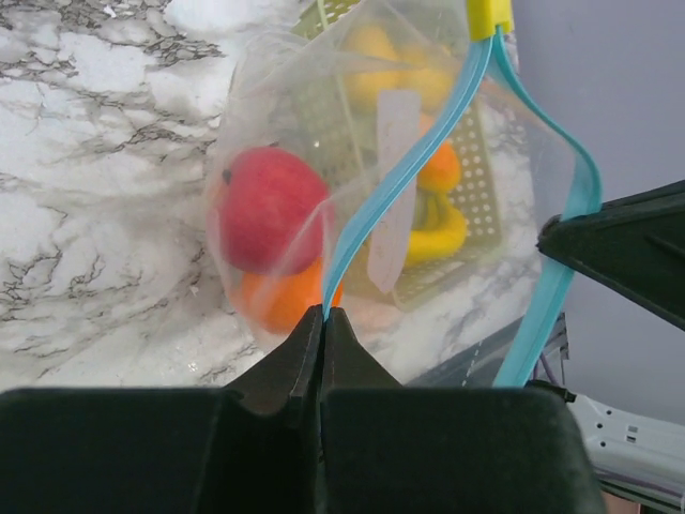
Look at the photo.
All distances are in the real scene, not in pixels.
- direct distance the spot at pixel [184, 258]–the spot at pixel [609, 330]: 0.723m
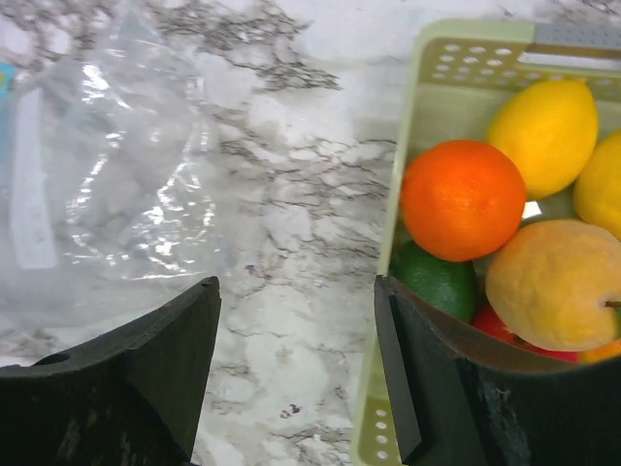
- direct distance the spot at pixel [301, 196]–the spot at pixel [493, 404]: 0.280m
